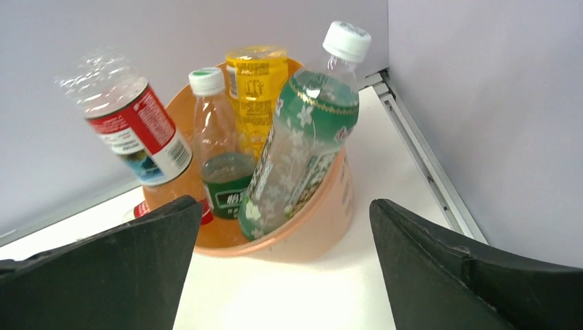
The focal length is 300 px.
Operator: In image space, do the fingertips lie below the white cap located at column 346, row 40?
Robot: Yes.
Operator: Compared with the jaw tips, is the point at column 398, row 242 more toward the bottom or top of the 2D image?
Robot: Bottom.
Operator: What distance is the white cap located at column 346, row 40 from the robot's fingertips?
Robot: 11.2 cm.
